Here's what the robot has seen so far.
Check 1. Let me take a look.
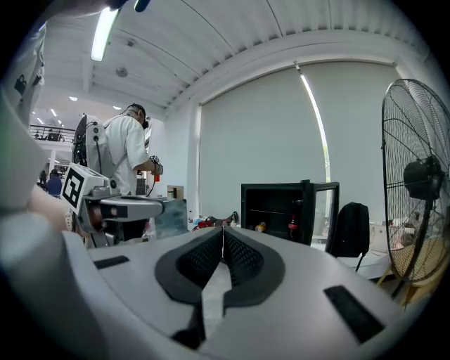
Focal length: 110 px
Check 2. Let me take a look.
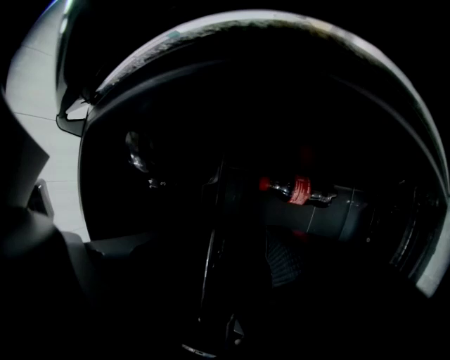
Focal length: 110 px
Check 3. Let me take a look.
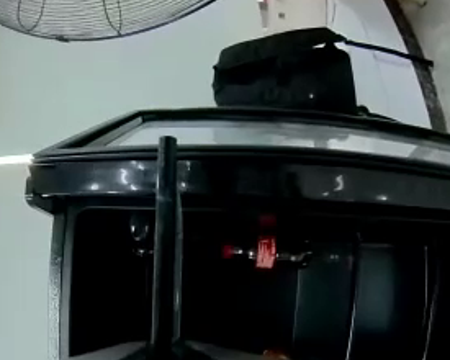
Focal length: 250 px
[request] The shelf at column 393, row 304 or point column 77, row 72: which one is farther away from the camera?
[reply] point column 77, row 72
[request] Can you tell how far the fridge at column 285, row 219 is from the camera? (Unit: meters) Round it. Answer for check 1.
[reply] 0.7
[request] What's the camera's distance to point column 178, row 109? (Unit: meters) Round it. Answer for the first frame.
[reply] 2.0
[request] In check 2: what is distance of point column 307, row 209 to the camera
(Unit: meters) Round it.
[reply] 0.2
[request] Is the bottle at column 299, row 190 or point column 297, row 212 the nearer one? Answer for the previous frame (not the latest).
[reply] bottle at column 299, row 190
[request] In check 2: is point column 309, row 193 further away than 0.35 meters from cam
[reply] No.
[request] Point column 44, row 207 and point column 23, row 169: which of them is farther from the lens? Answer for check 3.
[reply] point column 23, row 169
